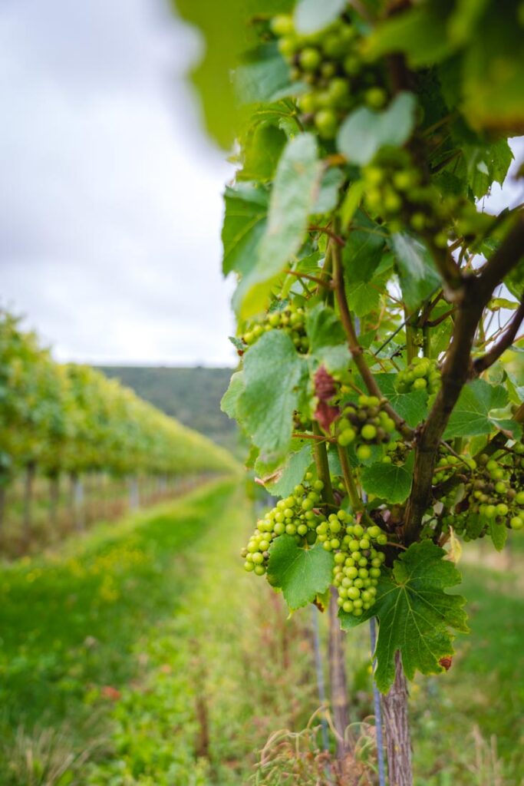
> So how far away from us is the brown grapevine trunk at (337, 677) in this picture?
1480 mm.
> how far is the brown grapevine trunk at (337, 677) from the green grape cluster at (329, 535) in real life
914 mm.
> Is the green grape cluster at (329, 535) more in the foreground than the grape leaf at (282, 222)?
No.
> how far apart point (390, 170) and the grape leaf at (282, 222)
98 mm.
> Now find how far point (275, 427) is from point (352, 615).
250 mm.
